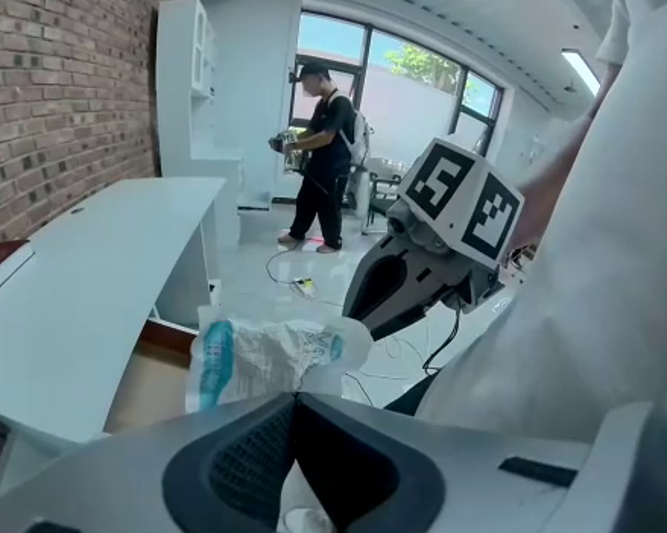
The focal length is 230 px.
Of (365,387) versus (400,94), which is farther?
(400,94)

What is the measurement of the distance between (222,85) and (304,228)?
2035mm

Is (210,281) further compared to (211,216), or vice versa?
(210,281)

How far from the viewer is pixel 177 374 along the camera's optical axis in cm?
48.0

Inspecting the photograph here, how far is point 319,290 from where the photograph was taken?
1.70 m

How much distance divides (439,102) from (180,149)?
12.391 feet

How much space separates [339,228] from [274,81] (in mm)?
2021

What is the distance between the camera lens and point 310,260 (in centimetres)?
203.3

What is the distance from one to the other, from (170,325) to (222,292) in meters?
1.05

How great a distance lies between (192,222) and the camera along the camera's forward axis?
627 mm

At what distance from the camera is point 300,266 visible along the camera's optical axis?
6.312 feet

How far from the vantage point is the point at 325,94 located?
168.4cm

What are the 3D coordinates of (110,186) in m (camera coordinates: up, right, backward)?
(0.462, -1.153, -0.852)

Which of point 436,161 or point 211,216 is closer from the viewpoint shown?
point 436,161

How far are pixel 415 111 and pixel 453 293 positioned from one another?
399.5 centimetres

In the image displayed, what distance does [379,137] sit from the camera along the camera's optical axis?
325.2 centimetres

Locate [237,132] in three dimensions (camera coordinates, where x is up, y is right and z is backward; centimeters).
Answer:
(169.0, -112.9, -249.8)

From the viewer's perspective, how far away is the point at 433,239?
0.19m

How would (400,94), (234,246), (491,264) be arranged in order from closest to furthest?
1. (491,264)
2. (234,246)
3. (400,94)

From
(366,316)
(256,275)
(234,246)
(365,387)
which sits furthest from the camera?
(234,246)

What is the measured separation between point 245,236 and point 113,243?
5.853 ft

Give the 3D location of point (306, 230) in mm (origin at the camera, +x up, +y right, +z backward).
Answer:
(361, -263, -2237)

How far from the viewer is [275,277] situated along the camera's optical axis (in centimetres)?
173.5
